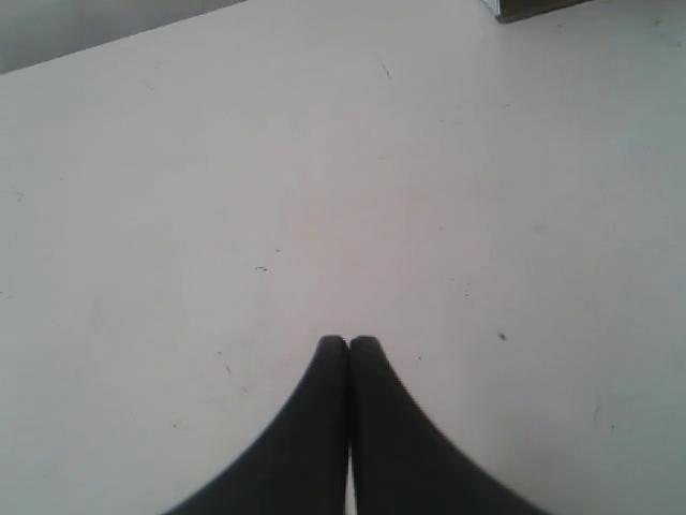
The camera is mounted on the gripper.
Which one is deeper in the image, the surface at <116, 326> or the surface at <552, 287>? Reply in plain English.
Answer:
Looking at the surface at <552, 287> and the surface at <116, 326>, the one further back is the surface at <116, 326>.
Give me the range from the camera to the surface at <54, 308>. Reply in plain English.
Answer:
The camera depth at the surface at <54, 308> is 340 mm.
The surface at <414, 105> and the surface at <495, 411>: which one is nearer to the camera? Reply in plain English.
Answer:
Depth-wise, of the surface at <414, 105> and the surface at <495, 411>, the nearer is the surface at <495, 411>.
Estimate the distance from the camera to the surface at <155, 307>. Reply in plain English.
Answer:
The photo places the surface at <155, 307> at a depth of 320 mm.
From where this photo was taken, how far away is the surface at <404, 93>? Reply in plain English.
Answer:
Looking through the camera, the surface at <404, 93> is about 426 mm away.
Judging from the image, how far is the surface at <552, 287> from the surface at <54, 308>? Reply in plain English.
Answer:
The vector from the surface at <552, 287> to the surface at <54, 308> has a length of 299 mm.
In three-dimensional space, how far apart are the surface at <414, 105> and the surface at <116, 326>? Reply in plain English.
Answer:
The vector from the surface at <414, 105> to the surface at <116, 326> has a length of 264 mm.
